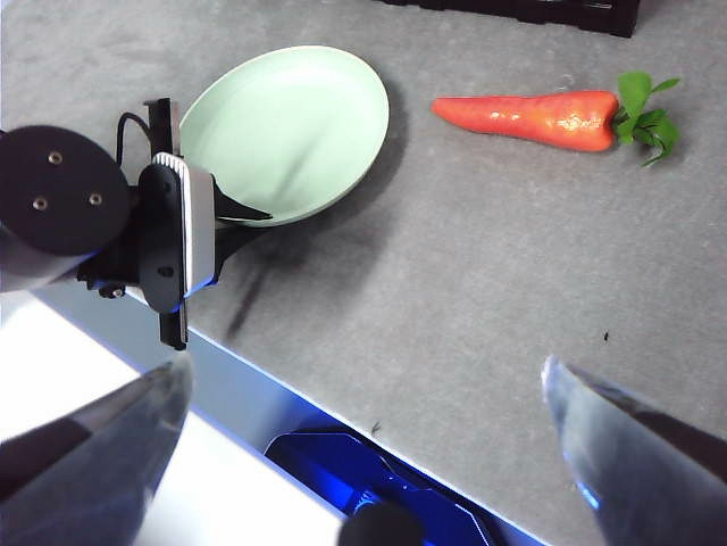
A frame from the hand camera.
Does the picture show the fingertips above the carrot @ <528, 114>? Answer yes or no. No
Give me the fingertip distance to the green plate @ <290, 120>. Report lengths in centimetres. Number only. 38.6
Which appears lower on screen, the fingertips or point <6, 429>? Point <6, 429>
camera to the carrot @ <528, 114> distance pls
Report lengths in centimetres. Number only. 37.0
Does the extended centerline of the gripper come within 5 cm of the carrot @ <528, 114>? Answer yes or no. No
